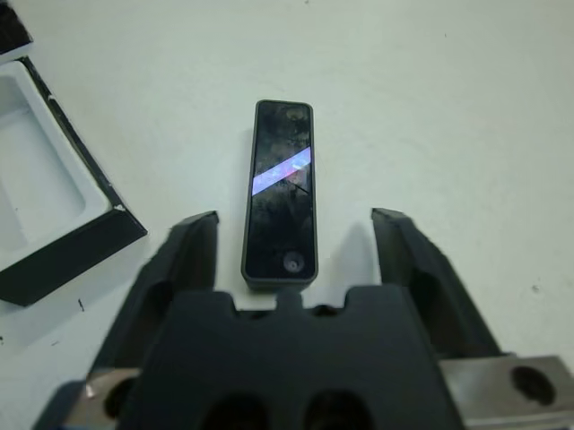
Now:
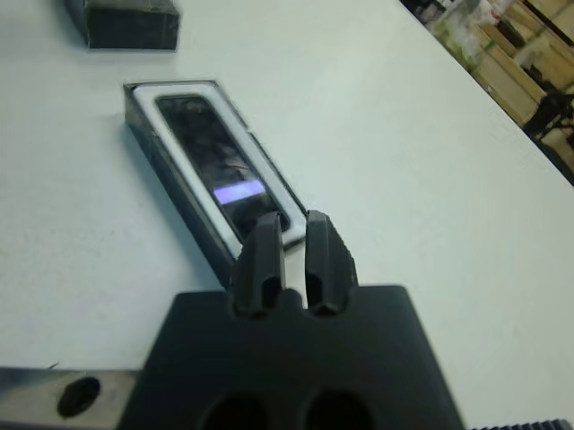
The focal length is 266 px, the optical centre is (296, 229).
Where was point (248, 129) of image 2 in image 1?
[50, 96]
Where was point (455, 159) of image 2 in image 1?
[448, 49]
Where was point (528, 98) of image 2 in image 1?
out of view
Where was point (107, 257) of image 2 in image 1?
out of view
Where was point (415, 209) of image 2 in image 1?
[355, 136]
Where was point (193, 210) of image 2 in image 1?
out of view
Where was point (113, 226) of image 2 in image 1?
out of view
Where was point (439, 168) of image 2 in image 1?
[415, 68]
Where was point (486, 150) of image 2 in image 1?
[513, 26]
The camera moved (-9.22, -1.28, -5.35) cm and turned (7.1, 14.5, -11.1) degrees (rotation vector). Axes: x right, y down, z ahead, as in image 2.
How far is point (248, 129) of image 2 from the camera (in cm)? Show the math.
Same point in image 1: (50, 96)
Lens distortion: too large to triangulate
Estimated depth ≈ 14.2 cm
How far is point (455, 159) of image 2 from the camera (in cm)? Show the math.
Same point in image 1: (448, 49)
Lens distortion: small
Without the rotation = (448, 49) rotated by (-7.1, -14.5, 11.1) degrees = (385, 130)
Disparity in x = 385 - 455 = -70 px
Pixels from centre = 385 - 296 = 89 px
Depth = (focal length · move right - pixels from centre · move ahead) / disparity = (266 · (-9.22) - 89 · (-5.35)) / (-70) = (-2452.52 - (-476.15)) / (-70) = -1976.37 / (-70) = 28.2 cm
